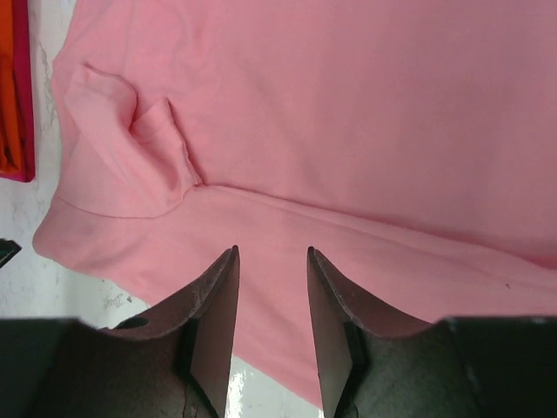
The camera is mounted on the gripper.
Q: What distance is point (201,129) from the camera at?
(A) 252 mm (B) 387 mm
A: A
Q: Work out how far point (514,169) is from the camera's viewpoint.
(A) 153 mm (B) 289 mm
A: A
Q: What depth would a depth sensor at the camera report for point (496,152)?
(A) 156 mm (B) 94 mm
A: A
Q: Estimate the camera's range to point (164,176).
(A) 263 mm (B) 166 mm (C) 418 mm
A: A
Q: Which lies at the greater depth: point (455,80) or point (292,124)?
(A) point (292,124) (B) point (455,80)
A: A
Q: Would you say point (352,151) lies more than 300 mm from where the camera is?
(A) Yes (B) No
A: B
